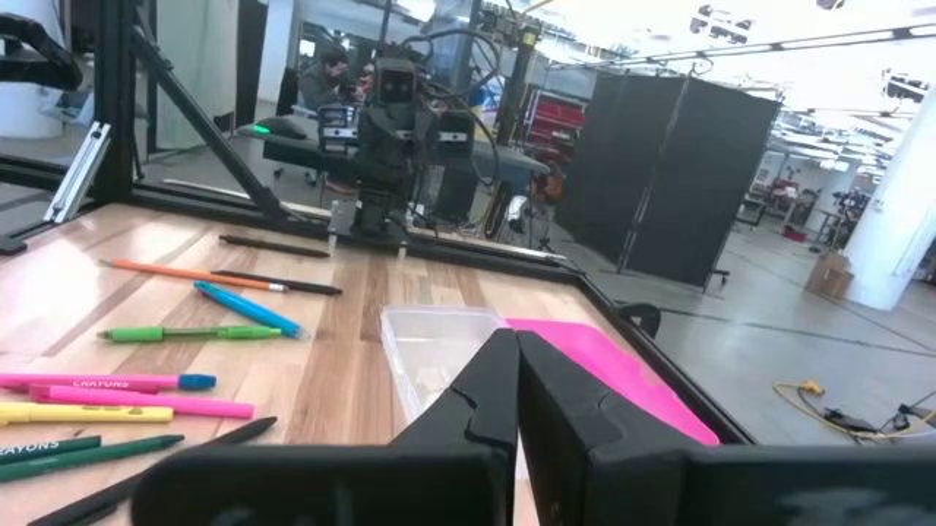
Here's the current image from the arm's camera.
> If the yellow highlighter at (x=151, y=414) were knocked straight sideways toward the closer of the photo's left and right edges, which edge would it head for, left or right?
Left.
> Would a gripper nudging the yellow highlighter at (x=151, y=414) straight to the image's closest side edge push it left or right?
Left.
